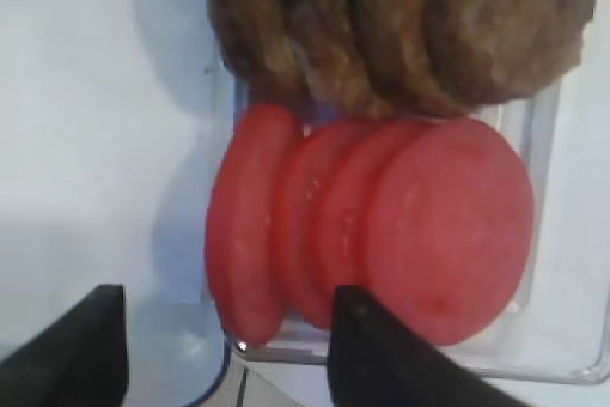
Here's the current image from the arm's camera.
Question: What planar move lines the claw up with the red round slice at (307, 168), no forward motion? Answer in a sentence.
Answer: For the TCP to aim directly at the red round slice at (307, 168), the required in-plane correction is 1.1 in right and 0.6 in up.

Question: Distance of the red round slice at (307, 168) from the lens? Answer in a sentence.
Answer: From the viewpoint of this photo, the red round slice at (307, 168) is 7.8 in away.

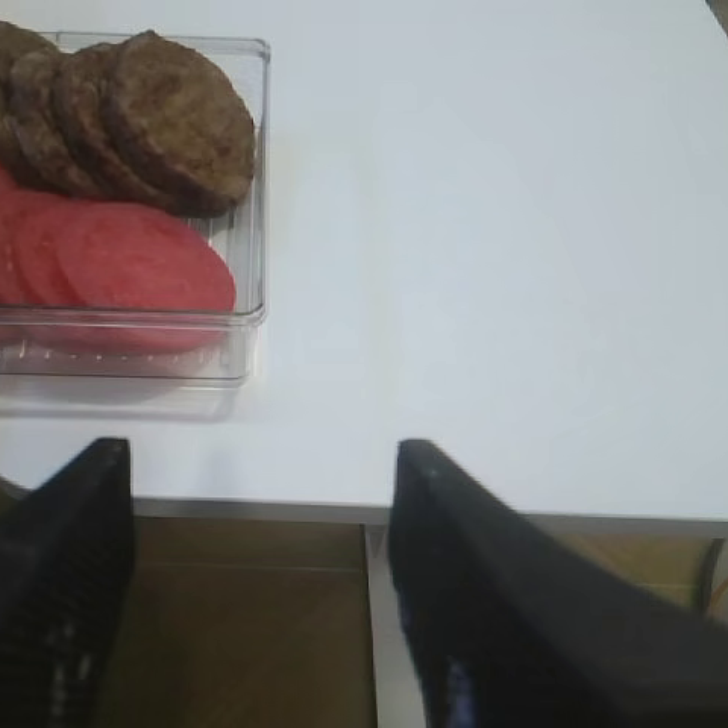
Question: Distance of the red round slice at (126, 254) from the lens? Answer in a sentence.
Answer: From the viewpoint of this photo, the red round slice at (126, 254) is 12.5 in away.

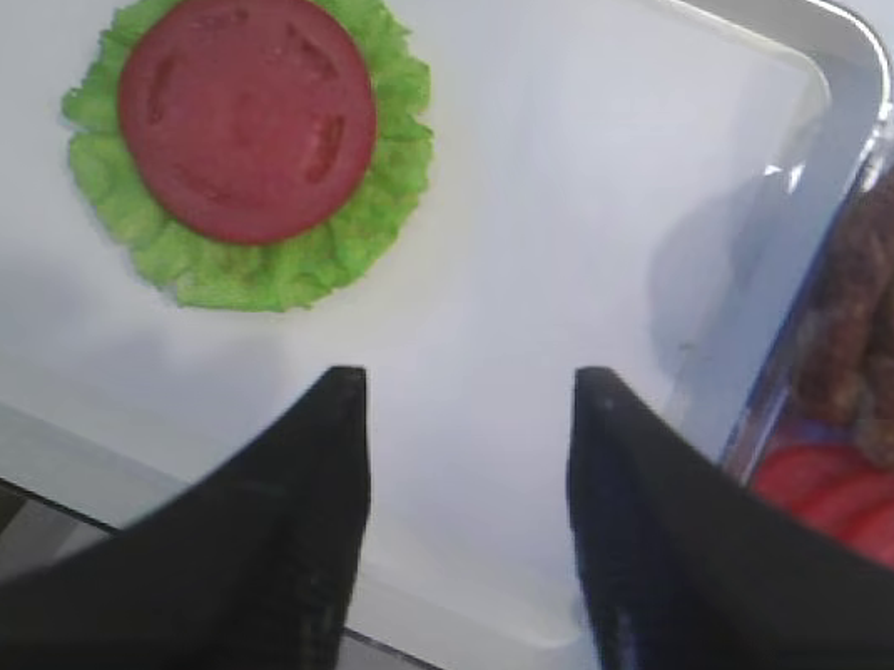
Question: Distance of the red round slice at (246, 97) from the lens? Answer in a sentence.
Answer: From the viewpoint of this photo, the red round slice at (246, 97) is 10.4 in away.

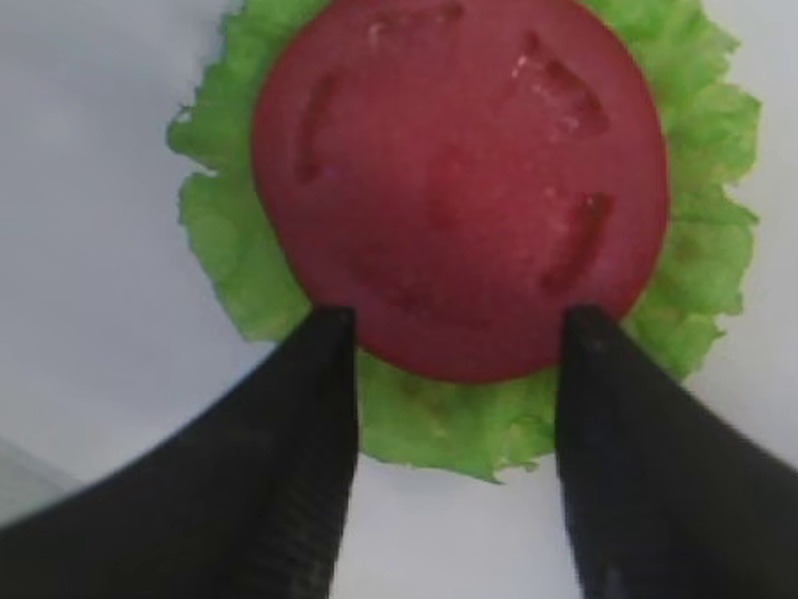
Question: Distance of the red slice at (461, 171) from the lens? Answer in a sentence.
Answer: From the viewpoint of this photo, the red slice at (461, 171) is 6.5 in away.

